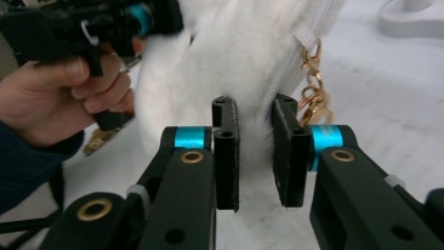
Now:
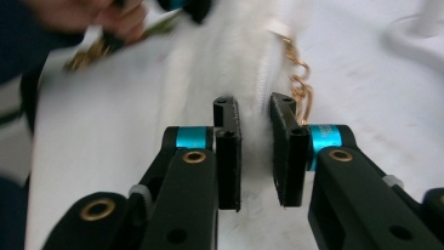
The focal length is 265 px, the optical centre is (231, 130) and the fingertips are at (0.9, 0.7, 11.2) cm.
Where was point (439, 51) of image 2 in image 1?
[443, 16]
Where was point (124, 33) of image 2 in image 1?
[117, 108]
